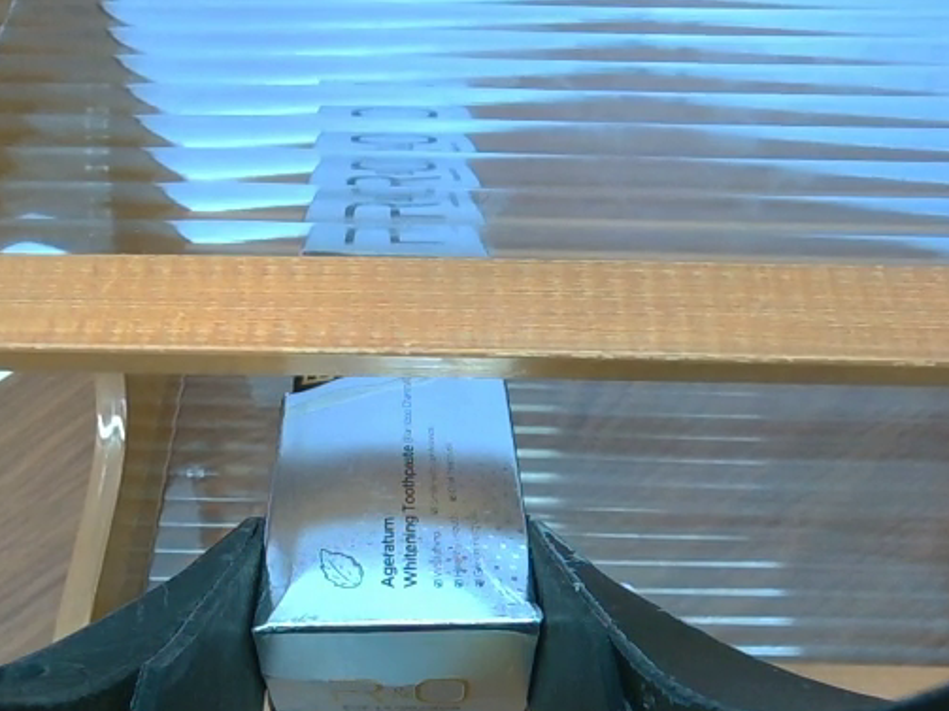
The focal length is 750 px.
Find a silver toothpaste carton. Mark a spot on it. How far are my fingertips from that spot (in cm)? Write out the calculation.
Where the fingertips would meet: pixel (396, 538), depth ≈ 14.9 cm
Silver toothpaste carton: pixel (399, 615), depth ≈ 11.7 cm
Ahead = object depth − fingertip depth = 11.7 − 14.9 = -3.2 cm
Right of the fingertips ≈ 0.1 cm
Down from the fingertips ≈ 0.8 cm
Distance = √(ahead² + right² + down²) = √((-3.2)² + 0.1² + 0.8²) = 3.3 cm
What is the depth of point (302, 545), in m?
0.12
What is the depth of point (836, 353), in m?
0.12
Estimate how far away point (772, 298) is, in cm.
12.7
